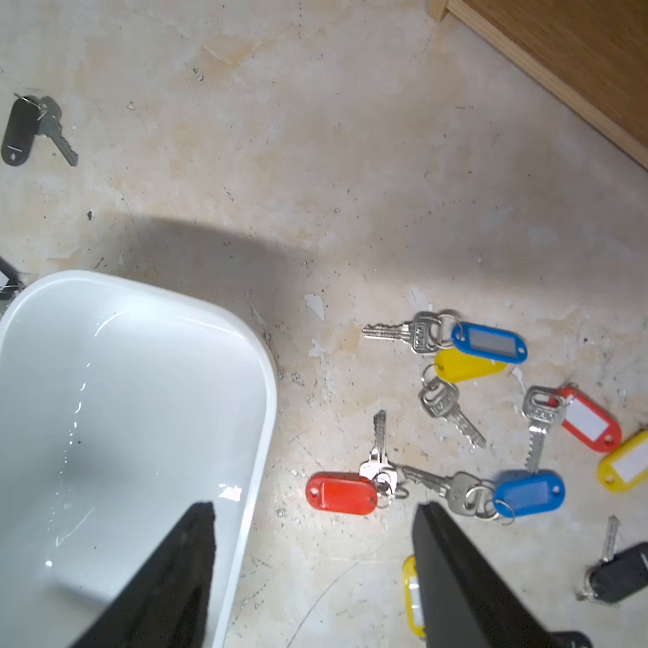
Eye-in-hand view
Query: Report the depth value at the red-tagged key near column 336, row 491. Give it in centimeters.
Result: approx. 25.0 cm
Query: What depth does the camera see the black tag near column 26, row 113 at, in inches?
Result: approx. 10.7 in
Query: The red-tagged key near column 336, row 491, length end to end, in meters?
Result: approx. 0.049 m
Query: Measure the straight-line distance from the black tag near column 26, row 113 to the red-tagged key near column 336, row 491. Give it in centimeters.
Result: approx. 34.4 cm
